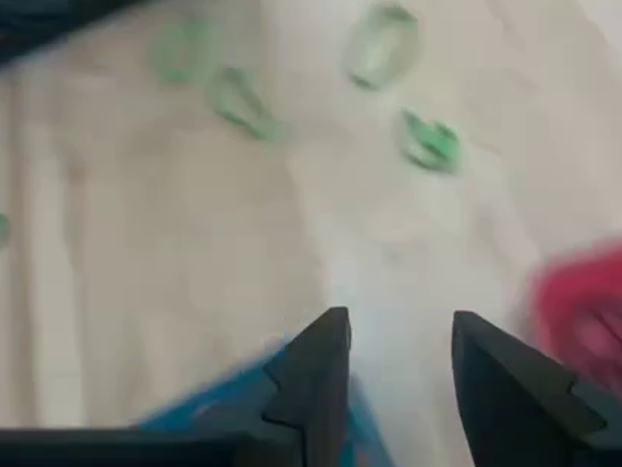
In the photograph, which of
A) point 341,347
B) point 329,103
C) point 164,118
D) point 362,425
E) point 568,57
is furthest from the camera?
point 164,118

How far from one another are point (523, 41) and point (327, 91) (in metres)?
0.147

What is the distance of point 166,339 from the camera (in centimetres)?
36.1

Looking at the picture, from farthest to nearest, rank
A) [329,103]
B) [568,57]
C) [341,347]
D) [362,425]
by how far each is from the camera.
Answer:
[329,103]
[568,57]
[362,425]
[341,347]

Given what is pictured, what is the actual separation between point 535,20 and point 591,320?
215 millimetres

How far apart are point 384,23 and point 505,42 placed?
0.094 metres

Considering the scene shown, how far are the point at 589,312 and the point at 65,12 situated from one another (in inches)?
19.77

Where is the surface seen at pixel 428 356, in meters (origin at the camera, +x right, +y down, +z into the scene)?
(0.074, 0.076, 0.297)

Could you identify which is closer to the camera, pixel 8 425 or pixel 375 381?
pixel 375 381

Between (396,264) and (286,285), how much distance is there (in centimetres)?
7.8

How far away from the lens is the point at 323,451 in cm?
7.0

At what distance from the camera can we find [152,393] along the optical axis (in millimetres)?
352

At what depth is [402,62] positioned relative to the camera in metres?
0.364

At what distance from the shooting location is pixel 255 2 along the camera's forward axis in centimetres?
42.8

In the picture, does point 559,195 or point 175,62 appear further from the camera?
point 175,62

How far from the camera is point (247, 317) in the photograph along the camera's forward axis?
1.134ft

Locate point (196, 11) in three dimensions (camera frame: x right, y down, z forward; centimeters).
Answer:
(-10.0, -19.7, 44.7)

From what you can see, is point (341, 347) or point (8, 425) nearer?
point (341, 347)

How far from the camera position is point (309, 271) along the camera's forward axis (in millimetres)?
340

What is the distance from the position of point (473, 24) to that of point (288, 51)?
14.6cm

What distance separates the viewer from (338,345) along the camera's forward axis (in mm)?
85

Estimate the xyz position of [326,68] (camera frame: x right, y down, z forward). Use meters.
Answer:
(0.013, -0.129, 0.385)

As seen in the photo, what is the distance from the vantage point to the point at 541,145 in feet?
1.018
